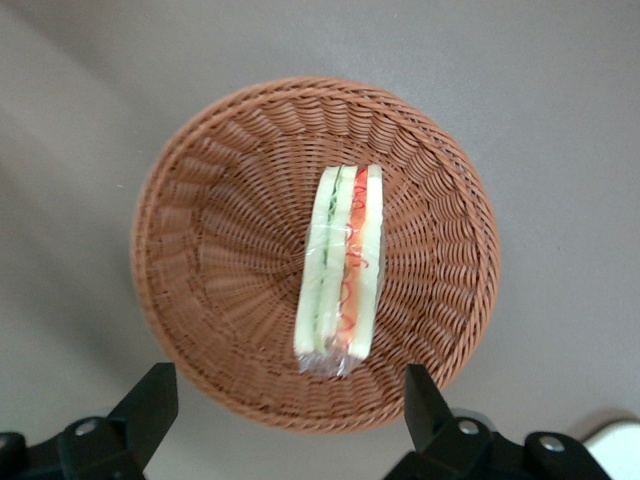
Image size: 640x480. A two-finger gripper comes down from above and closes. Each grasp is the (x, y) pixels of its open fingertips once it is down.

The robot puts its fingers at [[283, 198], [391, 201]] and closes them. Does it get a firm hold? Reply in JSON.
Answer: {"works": false, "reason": "off_balance"}

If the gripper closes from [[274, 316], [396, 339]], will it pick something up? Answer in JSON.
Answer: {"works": true}

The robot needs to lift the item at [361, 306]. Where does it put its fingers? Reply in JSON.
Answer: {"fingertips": [[281, 288], [400, 279]]}

